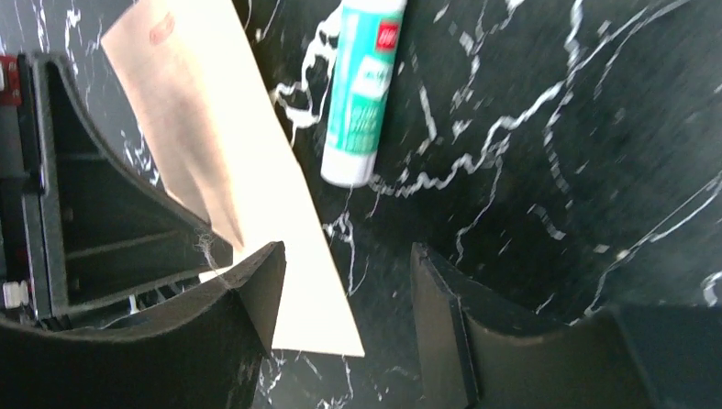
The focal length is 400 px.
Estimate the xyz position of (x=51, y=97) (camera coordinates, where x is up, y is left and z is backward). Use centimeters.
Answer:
(3.9, 11.3, -14.5)

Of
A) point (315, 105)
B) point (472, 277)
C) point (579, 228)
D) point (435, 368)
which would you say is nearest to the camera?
point (435, 368)

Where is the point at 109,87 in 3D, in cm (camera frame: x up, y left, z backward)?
(8.3, 17.8, -28.1)

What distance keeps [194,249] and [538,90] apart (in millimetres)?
170

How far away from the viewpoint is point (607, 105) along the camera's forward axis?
104mm

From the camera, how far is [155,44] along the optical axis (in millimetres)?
225

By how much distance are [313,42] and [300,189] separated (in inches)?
2.58

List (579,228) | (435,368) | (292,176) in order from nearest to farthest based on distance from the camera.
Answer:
1. (435,368)
2. (579,228)
3. (292,176)

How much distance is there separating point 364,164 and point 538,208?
61mm

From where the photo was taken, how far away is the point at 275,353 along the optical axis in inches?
9.97

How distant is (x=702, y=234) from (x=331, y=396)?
196mm

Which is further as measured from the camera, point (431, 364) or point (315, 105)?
point (315, 105)

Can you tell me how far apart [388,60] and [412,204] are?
54 mm

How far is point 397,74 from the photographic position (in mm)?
139

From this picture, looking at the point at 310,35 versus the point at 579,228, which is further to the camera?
the point at 310,35

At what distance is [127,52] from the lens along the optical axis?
0.25 metres

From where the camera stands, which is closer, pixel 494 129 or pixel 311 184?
pixel 494 129

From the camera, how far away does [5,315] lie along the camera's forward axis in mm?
147

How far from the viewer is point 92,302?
16.3 cm

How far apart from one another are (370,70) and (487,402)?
0.10 metres

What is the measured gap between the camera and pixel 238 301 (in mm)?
93

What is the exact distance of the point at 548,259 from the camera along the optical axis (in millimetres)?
127

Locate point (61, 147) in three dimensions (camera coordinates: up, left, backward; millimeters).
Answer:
(22, 114, -151)
